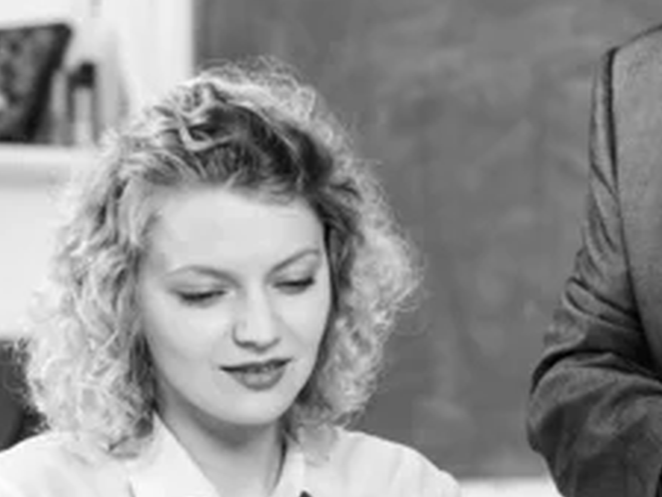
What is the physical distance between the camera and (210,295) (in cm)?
239

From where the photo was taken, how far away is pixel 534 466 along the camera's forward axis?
13.1 ft

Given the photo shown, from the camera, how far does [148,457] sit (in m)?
2.43

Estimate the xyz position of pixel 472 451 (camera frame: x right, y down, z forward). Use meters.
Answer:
(0.20, 0.28, 4.09)

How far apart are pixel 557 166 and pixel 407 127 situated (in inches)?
11.7

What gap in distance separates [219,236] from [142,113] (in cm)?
18

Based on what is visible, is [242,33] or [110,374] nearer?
[110,374]

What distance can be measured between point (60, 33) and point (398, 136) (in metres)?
0.58

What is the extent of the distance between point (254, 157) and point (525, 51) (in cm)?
165

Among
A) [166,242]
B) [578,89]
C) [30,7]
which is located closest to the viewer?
[166,242]

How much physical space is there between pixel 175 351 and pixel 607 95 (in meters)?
0.49

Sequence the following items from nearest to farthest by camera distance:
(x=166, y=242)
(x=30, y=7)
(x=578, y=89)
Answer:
1. (x=166, y=242)
2. (x=578, y=89)
3. (x=30, y=7)

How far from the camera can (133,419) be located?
2.43 metres

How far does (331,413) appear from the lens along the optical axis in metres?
2.55

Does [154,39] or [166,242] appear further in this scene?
[154,39]

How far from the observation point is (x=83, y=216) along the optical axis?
249cm

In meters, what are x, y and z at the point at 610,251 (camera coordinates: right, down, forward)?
(0.24, 0.00, 2.56)

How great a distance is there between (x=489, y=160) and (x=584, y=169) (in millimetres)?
186

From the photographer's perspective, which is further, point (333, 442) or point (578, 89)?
point (578, 89)

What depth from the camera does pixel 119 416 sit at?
2.43 m

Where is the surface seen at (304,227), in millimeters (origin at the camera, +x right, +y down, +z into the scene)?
(-22, -17, 2432)

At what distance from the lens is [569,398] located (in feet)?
8.03

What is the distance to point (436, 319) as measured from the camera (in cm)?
415
